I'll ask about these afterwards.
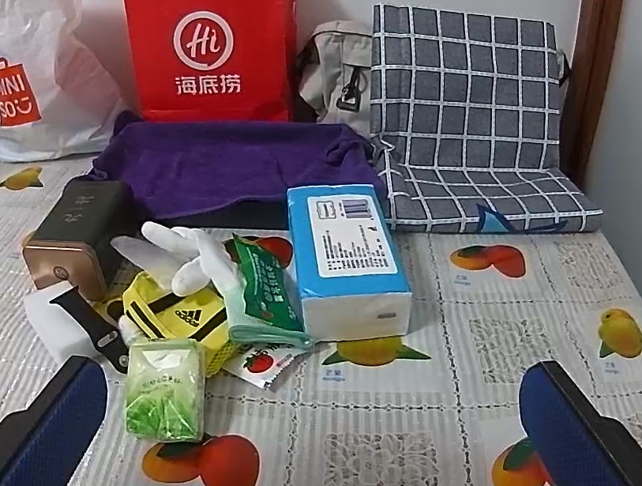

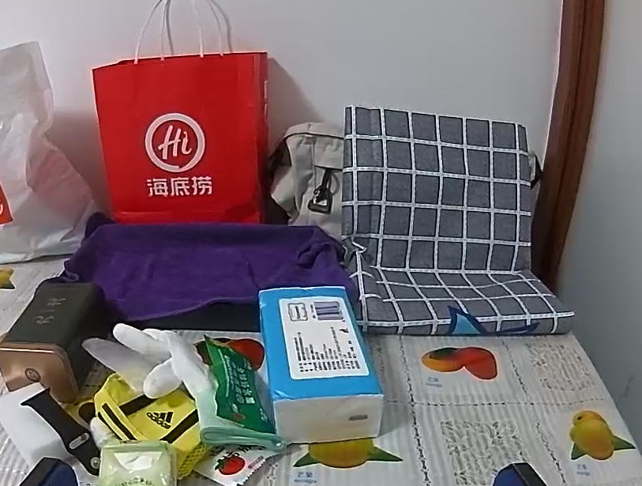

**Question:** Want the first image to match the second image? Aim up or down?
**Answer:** up

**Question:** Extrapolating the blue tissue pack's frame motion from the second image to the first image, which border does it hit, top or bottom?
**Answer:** top

